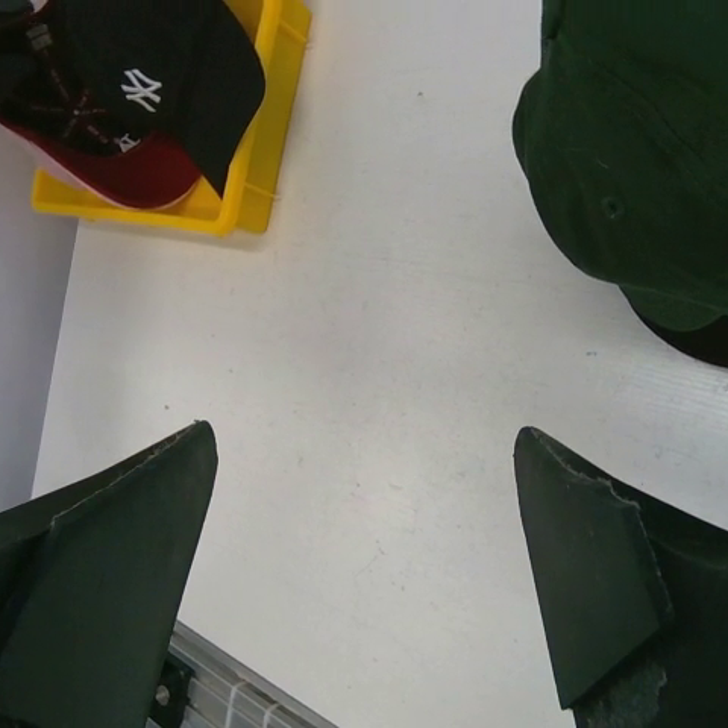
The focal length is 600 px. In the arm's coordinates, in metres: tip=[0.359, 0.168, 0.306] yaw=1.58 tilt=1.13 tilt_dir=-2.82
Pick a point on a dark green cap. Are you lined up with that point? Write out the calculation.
Dark green cap: pixel (707, 153)
Where the gripper would land if it went straight down: (624, 453)
Error right in the picture ~ 0.077 m
Error up in the picture ~ 0.080 m
Picture right, in the arm's axes = (cos(yaw), sin(yaw)) = (cos(1.58), sin(1.58)) = (-0.009, 1.000)
Picture up, in the arm's axes = (-sin(yaw), cos(yaw)) = (-1.000, -0.009)
Move = error right * picture right + error up * picture up = 0.077 * (-0.009, 1.000) + 0.080 * (-1.000, -0.009) = (-0.081, 0.076) m
New position = tip + move = (0.359, 0.168) + (-0.081, 0.076) = (0.278, 0.244) m
Length of the move = sqrt((-0.081)**2 + 0.076**2) = 0.111 m
Lined up (within 0.02 m)? 0.111 >= 0.02, so no
